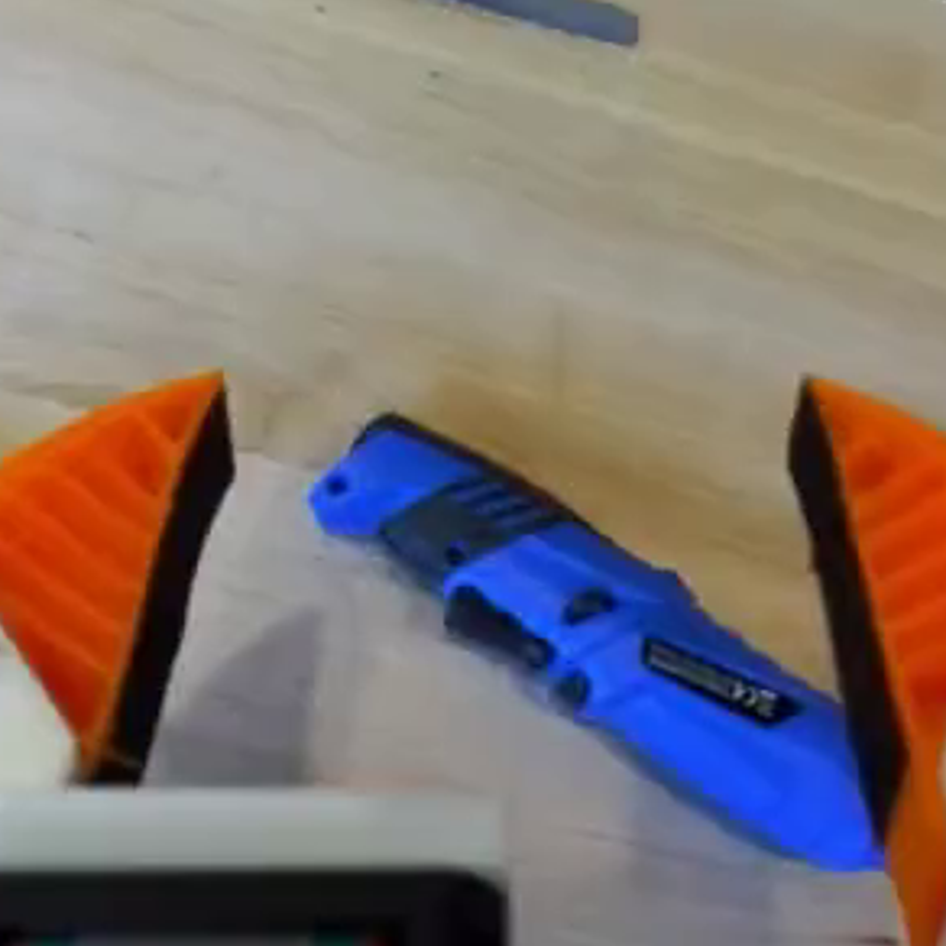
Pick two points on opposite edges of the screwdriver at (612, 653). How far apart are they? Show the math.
Actual size ≈ 5.2 cm
Opposite edges: (571, 712), (669, 576)
Size in pixels = √((669 - 571)² + (712 - 576)²) = 168 px
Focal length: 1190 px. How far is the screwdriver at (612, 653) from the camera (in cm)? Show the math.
Distance = focal length · actual size / size in pixels = 1190 · 5.2 / 168 = 36.8 cm
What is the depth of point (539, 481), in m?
0.42
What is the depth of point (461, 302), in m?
0.44
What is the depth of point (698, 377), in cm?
45.2
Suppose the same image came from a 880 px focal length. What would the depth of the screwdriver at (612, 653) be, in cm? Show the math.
Distance = focal length · actual size / size in pixels = 880 · 5.2 / 168 = 27.2 cm
